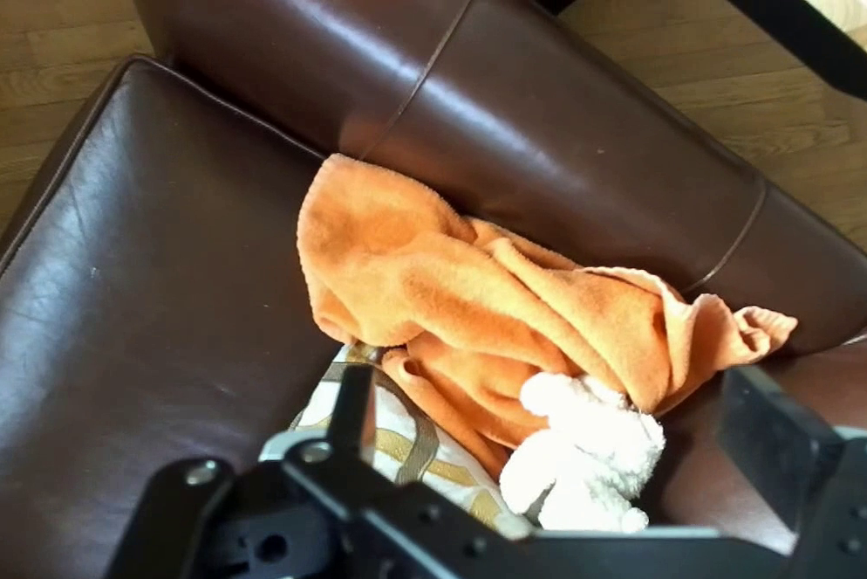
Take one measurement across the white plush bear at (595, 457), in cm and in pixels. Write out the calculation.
Physical size ≈ 10.6 cm
Endpoints: (522, 442), (653, 470)
Size in the image = √((653 − 522)² + (470 − 442)²) = 134 px
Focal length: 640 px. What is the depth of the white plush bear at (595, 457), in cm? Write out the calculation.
Depth = focal length × physical size / size in the image = 640 × 10.6 / 134 = 50.6 cm
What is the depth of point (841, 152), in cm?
117.5
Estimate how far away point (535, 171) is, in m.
0.49
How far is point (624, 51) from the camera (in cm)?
108.9
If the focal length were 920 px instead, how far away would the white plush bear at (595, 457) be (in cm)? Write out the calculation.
Depth = focal length × physical size / size in the image = 920 × 10.6 / 134 = 72.8 cm
